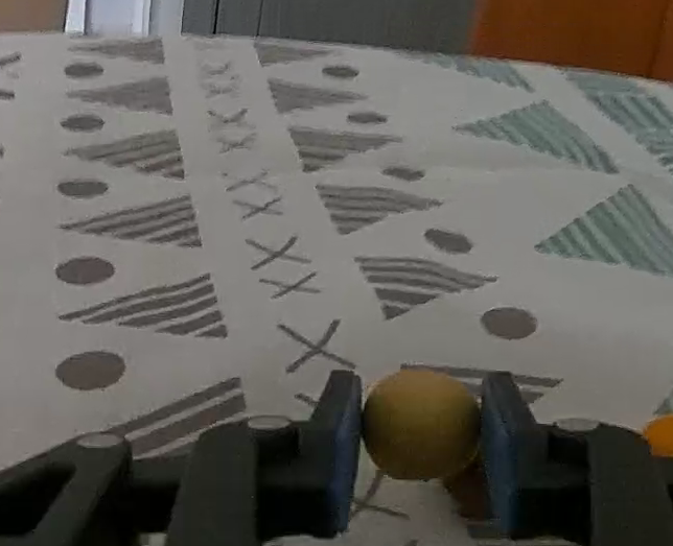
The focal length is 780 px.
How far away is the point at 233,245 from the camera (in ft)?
0.85

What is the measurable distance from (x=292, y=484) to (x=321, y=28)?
163.3 cm

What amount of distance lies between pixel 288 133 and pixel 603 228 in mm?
137

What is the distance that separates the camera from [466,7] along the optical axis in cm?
166.3

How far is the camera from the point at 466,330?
23.8cm

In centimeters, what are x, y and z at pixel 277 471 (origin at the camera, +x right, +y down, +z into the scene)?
(-0.8, 2.7, 10.3)

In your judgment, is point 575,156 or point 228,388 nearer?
point 228,388

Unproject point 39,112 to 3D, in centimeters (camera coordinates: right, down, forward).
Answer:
(-12.7, -6.5, 30.8)

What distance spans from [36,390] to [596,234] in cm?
21.6

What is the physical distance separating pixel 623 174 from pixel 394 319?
0.17 metres

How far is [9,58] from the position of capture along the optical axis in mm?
342

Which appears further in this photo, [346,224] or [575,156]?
[575,156]

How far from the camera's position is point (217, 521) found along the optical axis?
0.264 ft

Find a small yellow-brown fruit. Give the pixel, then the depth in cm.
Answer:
[420, 425], 13.3 cm

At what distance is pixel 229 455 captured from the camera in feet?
0.32

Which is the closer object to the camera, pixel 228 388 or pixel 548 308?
pixel 228 388

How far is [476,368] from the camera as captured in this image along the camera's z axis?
226mm

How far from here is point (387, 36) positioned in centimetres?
166.9
